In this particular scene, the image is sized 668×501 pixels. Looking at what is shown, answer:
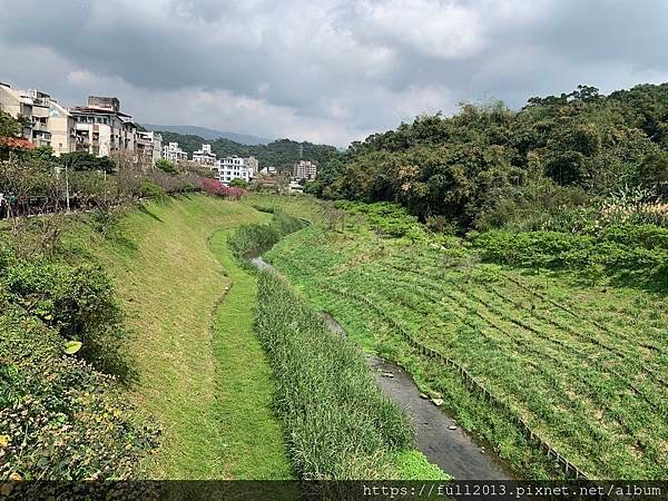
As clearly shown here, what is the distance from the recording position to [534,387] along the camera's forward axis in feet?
51.3

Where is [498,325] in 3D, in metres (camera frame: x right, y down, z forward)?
(6.69, 3.06, 20.50)

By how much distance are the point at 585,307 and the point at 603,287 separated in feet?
7.89

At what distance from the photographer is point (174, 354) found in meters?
17.1

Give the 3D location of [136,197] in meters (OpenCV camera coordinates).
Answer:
(-14.99, -4.01, 38.16)

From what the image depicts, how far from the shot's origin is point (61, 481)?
20.4ft

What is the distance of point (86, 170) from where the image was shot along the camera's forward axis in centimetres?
4169

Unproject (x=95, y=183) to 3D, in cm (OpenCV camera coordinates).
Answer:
(-1485, -419, 3127)

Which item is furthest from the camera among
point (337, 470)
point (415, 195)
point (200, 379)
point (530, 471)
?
point (415, 195)

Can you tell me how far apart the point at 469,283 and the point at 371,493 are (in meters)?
17.4

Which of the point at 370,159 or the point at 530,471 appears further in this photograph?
the point at 370,159

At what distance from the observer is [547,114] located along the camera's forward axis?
60906 mm

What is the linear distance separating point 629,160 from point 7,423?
4722 centimetres

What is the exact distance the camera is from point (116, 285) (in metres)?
19.9

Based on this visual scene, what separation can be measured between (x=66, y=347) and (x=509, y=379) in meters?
13.0

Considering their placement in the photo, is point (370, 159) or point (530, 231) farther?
point (370, 159)

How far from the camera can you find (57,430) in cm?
705

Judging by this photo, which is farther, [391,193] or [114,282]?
[391,193]

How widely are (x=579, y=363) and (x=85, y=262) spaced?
56.1 feet

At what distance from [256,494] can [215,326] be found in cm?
1148

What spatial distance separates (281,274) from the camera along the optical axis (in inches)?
1422

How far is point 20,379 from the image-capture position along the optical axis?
324 inches

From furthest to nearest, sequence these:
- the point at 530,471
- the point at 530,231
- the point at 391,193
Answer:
the point at 391,193
the point at 530,231
the point at 530,471
